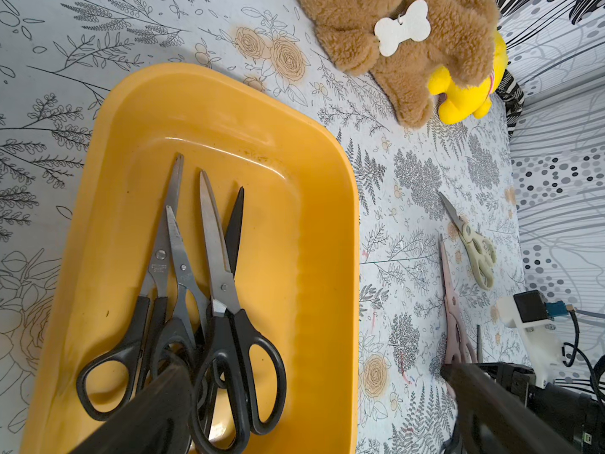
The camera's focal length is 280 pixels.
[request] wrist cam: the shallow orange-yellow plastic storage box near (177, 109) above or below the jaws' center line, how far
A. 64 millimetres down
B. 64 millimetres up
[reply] B. 64 millimetres up
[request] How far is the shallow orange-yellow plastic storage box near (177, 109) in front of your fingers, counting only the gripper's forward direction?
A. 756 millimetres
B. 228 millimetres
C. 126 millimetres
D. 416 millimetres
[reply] C. 126 millimetres
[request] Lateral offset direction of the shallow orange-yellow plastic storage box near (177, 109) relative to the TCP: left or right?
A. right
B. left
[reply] B. left
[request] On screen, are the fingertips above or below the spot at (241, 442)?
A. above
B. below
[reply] A. above
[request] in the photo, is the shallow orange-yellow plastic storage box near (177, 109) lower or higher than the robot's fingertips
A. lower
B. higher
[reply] B. higher
